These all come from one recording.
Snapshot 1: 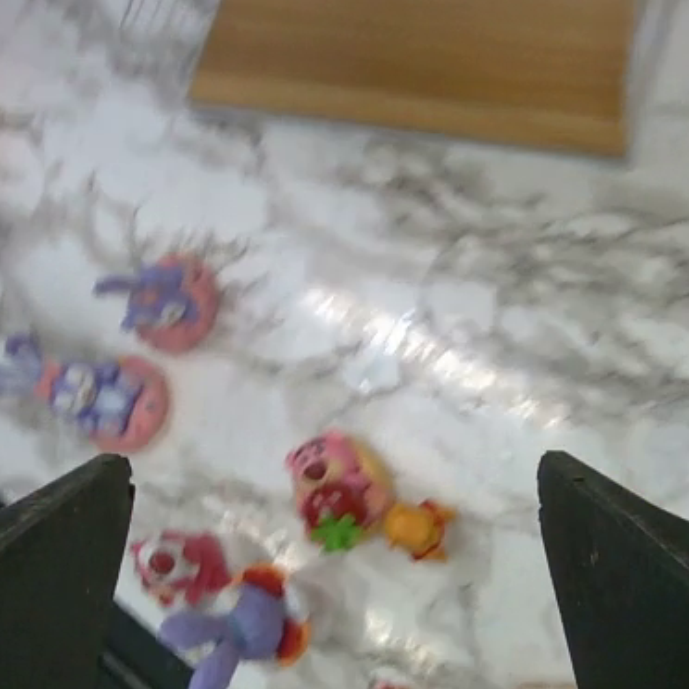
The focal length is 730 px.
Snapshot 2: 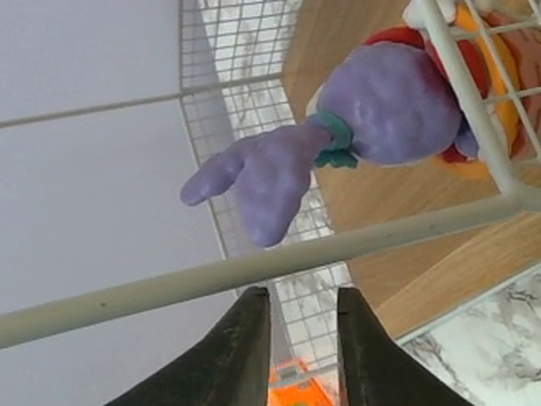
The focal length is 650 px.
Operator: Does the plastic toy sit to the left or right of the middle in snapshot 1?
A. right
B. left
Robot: B.
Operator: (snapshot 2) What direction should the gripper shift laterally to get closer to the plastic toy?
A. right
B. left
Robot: A.
